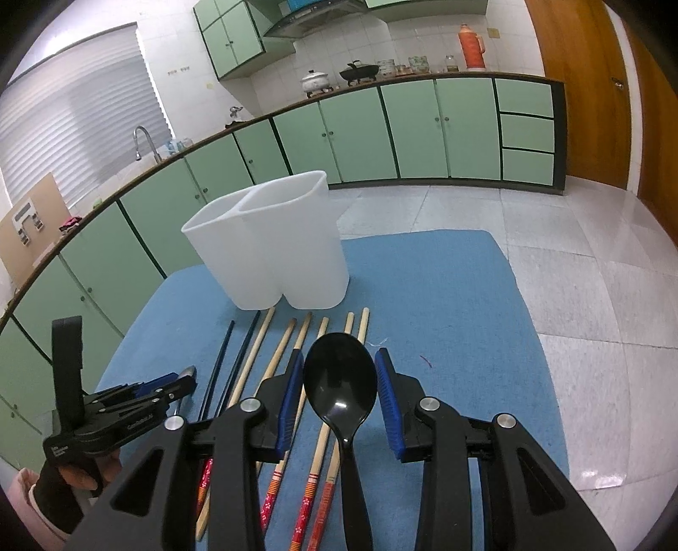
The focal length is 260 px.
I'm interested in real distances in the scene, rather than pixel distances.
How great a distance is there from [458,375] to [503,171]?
1706 mm

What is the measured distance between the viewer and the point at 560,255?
2.757 feet

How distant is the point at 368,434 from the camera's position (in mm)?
160

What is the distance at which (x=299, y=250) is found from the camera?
0.700ft

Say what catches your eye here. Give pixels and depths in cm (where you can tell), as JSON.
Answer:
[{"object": "black spoon", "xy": [340, 381], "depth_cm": 10.7}, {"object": "tiled floor", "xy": [593, 271]}]

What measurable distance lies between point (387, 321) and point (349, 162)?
1850mm

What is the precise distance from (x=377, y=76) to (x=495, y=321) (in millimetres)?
2052

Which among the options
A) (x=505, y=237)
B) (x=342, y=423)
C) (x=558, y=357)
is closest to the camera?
(x=342, y=423)

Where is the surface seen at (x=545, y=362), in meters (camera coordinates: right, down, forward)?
(0.164, 0.058, 0.152)

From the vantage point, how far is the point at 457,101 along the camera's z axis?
3.749ft

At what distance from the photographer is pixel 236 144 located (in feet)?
5.048

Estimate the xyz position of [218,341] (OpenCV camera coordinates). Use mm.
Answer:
(-139, 61, 273)

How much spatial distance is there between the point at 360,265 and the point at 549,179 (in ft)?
5.621

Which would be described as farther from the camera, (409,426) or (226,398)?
(226,398)

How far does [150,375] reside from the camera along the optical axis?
0.844ft

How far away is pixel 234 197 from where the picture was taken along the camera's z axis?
0.260 m

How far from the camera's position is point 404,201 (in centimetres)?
154.2

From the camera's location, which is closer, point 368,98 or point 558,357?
point 558,357
